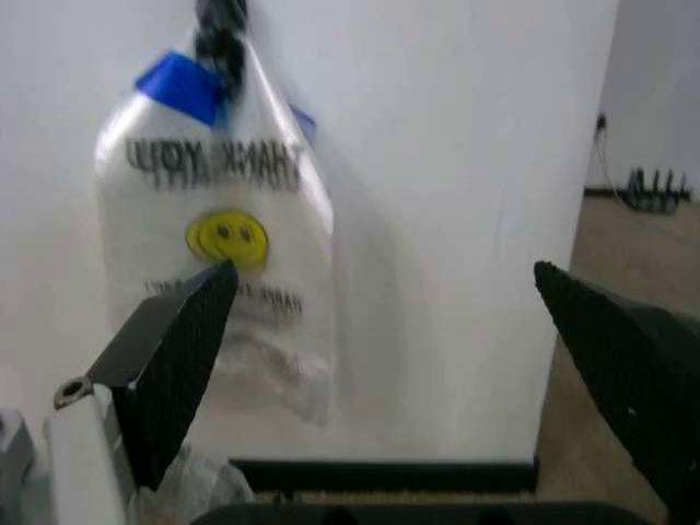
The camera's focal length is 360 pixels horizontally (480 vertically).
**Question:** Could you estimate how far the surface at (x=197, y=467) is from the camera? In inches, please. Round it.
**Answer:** 14 inches

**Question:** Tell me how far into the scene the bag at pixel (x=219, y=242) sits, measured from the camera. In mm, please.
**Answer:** 497 millimeters

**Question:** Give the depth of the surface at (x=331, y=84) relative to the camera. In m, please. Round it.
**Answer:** 0.47 meters

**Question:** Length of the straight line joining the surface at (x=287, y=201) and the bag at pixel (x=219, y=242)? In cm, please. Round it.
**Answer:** 12 centimeters

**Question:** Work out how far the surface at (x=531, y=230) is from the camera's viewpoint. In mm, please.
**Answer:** 531 millimeters

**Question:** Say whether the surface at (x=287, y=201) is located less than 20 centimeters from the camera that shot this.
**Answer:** No

